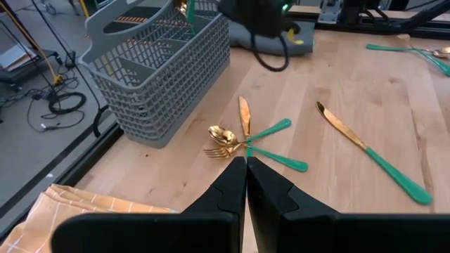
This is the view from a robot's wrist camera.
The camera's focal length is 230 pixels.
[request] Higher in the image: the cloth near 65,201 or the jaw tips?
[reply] The jaw tips.
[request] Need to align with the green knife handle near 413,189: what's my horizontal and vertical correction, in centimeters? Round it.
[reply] Right 24 cm, then down 13 cm.
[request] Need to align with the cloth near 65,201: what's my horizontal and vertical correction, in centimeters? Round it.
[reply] Left 22 cm, then down 13 cm.
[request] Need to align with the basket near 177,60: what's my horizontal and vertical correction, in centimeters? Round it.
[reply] Left 9 cm, then up 3 cm.
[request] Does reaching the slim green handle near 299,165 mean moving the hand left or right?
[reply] Right.
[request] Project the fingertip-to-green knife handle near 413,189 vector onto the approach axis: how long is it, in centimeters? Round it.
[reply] Approx. 16 cm.
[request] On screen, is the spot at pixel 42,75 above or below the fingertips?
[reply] Above.
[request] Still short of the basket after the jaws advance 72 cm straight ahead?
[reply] No.
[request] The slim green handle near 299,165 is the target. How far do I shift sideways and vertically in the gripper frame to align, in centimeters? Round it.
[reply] Right 10 cm, then down 12 cm.
